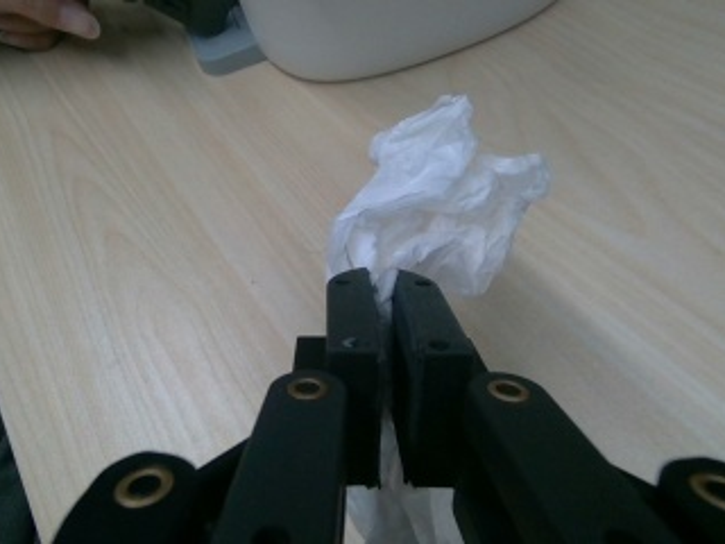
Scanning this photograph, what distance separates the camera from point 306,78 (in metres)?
0.242

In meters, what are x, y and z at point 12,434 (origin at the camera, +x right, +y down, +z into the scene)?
(-0.131, 0.061, 0.175)

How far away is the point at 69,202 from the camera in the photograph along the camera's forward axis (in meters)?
0.225

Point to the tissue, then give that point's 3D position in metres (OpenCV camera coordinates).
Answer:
[442, 205], at (0.019, -0.016, 0.121)

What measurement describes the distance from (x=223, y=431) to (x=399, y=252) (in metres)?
0.096

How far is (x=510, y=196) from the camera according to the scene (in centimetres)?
12.9

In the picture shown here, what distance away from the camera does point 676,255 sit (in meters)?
0.185

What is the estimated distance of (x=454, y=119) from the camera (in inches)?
5.45

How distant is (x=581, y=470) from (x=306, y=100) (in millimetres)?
220

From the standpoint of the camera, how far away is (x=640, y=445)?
0.513 ft

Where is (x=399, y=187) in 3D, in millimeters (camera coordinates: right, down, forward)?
(9, -22, 127)

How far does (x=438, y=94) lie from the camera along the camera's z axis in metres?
0.233

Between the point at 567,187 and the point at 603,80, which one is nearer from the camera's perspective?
the point at 567,187

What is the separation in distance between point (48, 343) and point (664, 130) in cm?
26.7

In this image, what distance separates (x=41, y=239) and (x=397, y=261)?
184mm

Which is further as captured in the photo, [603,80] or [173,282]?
[603,80]

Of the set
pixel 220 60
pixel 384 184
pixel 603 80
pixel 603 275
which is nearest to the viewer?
pixel 384 184

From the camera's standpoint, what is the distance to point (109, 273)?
0.671 feet
